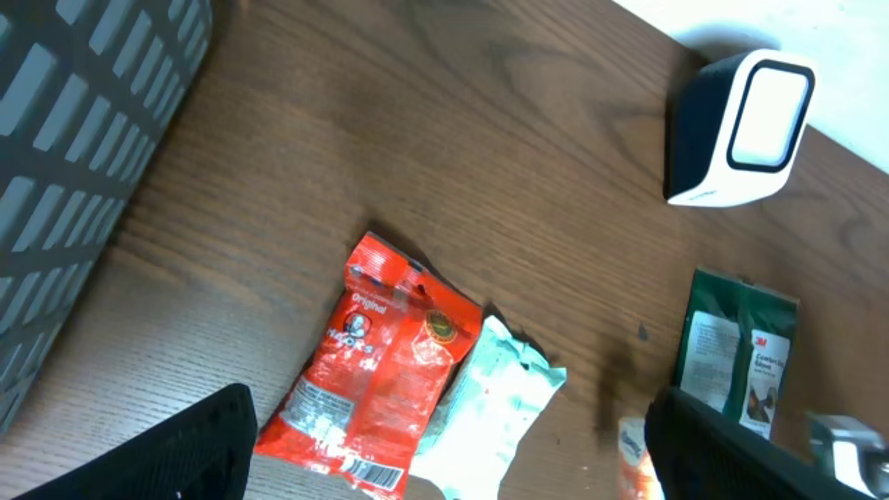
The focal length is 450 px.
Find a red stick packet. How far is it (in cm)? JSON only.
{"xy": [347, 428], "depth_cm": 29.7}
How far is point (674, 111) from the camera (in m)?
0.426
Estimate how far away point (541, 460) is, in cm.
37.9
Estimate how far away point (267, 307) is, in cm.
31.5
